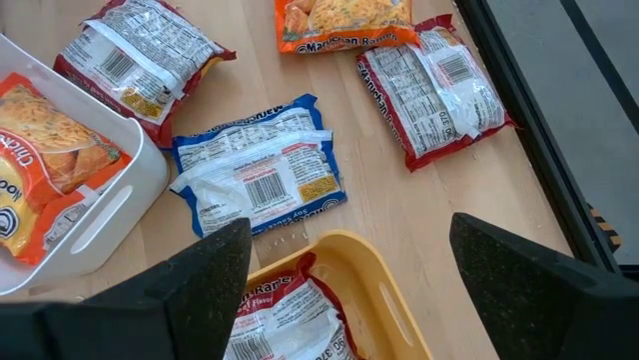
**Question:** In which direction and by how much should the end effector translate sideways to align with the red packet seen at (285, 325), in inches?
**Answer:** left by 1.4 in

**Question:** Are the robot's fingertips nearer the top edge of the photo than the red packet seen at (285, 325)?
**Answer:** yes

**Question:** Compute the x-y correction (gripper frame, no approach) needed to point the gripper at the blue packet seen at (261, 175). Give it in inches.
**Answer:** left by 2.3 in and down by 1.5 in

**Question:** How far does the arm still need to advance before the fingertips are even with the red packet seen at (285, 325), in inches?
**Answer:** around 3.4 in

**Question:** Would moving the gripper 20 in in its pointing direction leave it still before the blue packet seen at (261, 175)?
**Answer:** no

